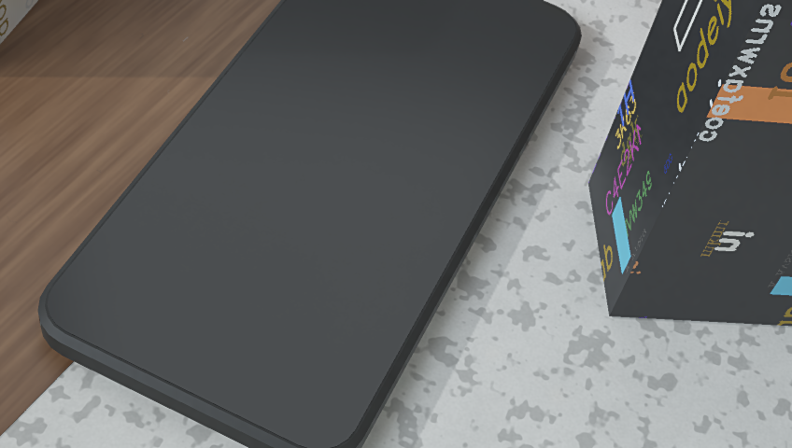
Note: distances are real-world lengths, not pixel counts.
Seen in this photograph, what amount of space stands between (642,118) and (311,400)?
0.301ft

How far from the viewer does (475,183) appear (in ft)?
0.94

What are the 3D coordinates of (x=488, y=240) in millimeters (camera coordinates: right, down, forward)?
(22, 4, 289)

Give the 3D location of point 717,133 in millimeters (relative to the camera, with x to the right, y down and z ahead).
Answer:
(60, -17, 231)

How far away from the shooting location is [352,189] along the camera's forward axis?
0.28 m

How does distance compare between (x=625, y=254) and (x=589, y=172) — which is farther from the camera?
(x=589, y=172)

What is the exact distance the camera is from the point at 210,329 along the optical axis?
0.834 ft

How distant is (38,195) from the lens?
0.28 metres

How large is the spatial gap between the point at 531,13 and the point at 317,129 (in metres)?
0.07

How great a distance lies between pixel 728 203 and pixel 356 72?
0.10 meters

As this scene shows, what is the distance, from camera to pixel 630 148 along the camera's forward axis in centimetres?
27.1

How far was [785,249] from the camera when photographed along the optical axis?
0.855ft

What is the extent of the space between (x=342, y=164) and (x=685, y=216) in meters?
0.08

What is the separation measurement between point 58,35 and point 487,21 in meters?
0.11

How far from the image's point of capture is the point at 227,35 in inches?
12.52

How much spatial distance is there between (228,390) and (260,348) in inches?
0.46

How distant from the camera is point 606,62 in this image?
0.33 m

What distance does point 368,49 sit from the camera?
0.31m

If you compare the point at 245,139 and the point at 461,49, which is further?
the point at 461,49

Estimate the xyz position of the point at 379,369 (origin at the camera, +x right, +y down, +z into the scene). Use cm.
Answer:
(-0.3, 3.0, 25.4)
